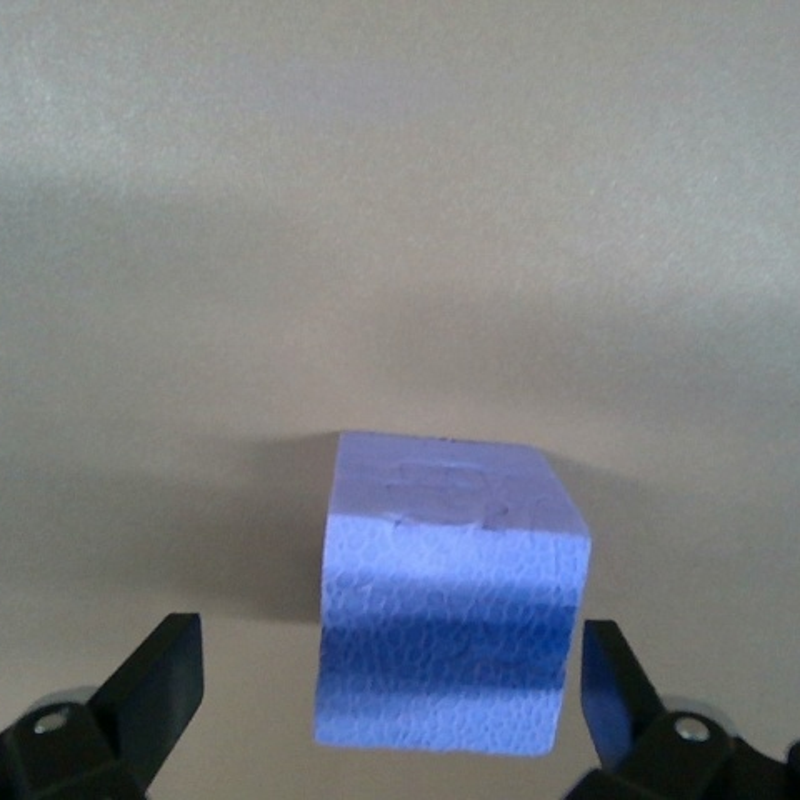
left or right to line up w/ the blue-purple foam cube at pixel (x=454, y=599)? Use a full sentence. To reach the blue-purple foam cube at pixel (x=454, y=599), the hand has to go right.
